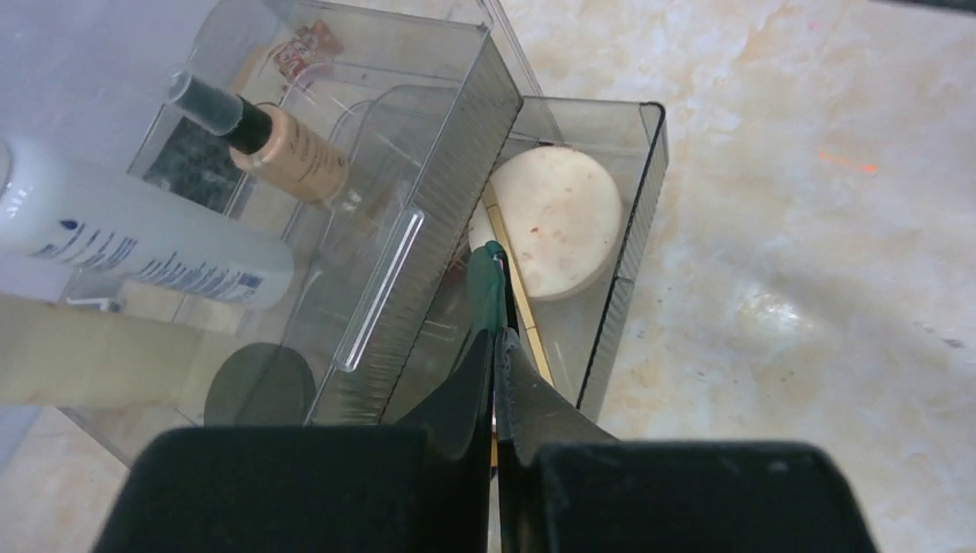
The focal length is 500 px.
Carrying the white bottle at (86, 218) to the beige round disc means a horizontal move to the right in the frame.
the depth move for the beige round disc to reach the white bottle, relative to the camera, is closer
